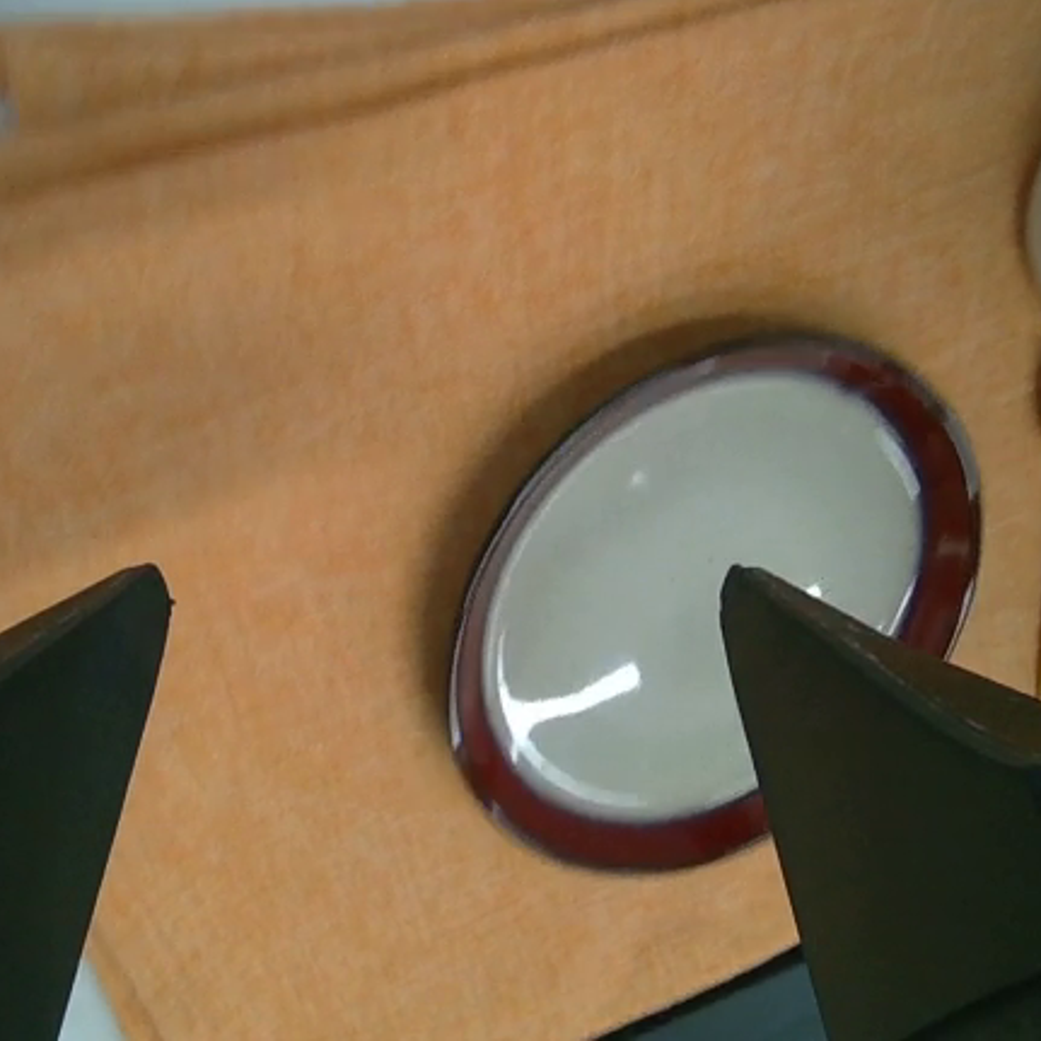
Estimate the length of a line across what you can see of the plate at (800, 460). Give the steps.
True size ≈ 19.9 cm
Edge pixels: (487, 809), (924, 384)
Size in pixels = √((924 − 487)² + (809 − 384)²) = 610 px
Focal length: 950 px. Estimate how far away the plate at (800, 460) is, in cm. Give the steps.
Distance from the camera = focal length × true size / size in pixels = 950 × 19.9 / 610 = 31.0 cm
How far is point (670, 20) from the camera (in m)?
0.24
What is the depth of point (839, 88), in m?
0.27
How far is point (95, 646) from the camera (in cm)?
12.0
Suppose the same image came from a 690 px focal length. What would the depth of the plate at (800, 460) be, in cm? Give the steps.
Distance from the camera = focal length × true size / size in pixels = 690 × 19.9 / 610 = 22.5 cm
